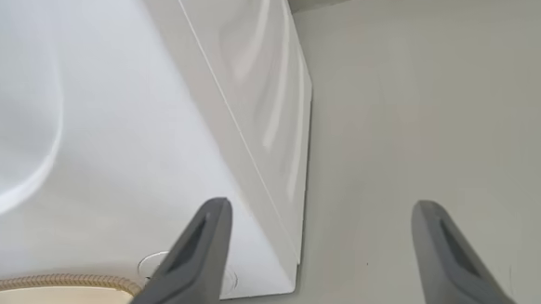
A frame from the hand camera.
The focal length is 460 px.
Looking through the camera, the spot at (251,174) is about 41.7 centimetres away.
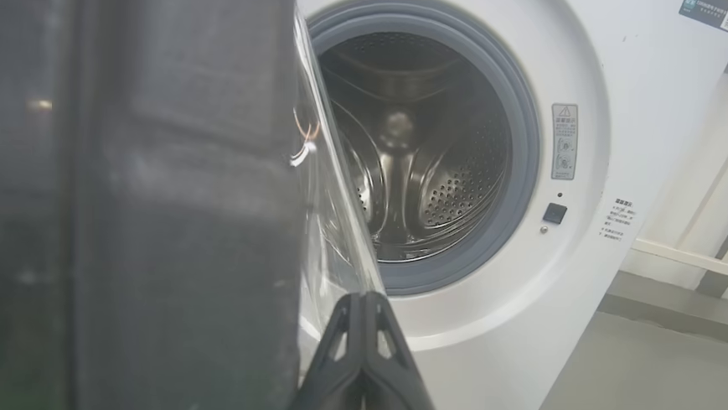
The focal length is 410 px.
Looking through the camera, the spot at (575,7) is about 36.0 centimetres away.
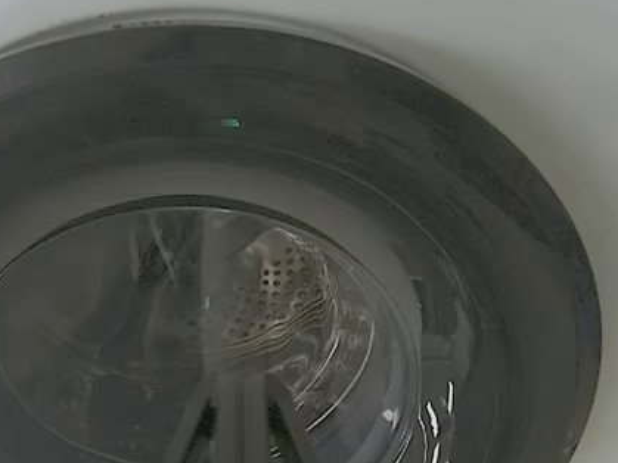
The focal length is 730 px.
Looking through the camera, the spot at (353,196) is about 35.1 centimetres away.
